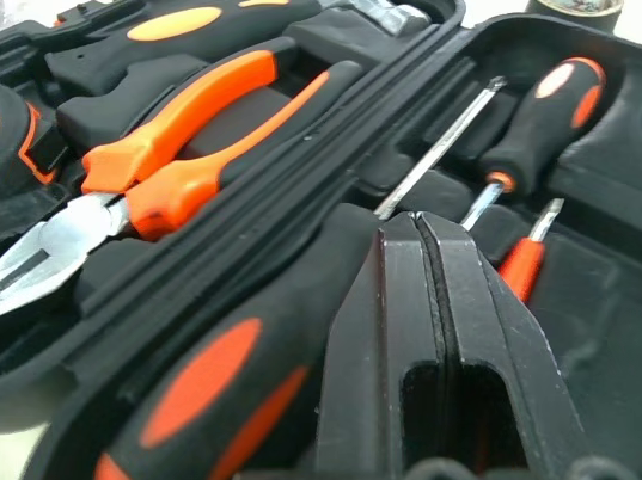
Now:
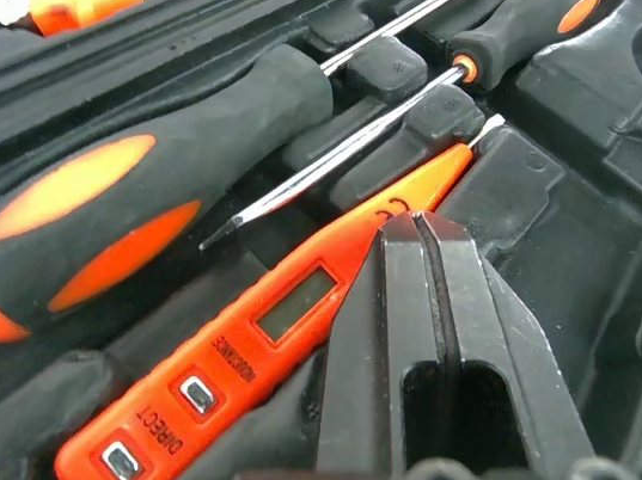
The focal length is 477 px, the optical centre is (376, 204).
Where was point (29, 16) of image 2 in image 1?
[129, 223]
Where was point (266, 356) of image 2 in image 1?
out of view
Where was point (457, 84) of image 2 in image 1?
[499, 202]
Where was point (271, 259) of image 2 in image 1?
hidden
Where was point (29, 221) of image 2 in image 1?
[177, 421]
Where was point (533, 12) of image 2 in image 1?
[548, 117]
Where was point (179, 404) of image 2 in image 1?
out of view
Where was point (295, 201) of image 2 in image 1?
hidden
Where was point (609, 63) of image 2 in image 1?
[628, 150]
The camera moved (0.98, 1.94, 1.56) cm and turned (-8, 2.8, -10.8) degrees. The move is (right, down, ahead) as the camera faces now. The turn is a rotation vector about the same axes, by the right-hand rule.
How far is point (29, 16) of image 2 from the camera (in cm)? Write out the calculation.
Match in image 1: (129, 223)
Lens distortion: small
With the camera's turn undone = (129, 223) rotated by (8, -2.8, 10.8) degrees = (103, 105)
Disparity in y = 105 − 16 = 89 px
Pixels from centre = 105 − 204 = -99 px
Depth = (focal length × move down − pixels from centre × move ahead) / disparity = (477 × 1.94 − (-99) × 1.56) / 89 = (925.38 − (-154.44)) / 89 = 1079.82 / 89 = 12.1 cm
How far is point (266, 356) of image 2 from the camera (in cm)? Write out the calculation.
Match in image 1: out of view, so can't triangulate
Depth ≈ 8.7 cm
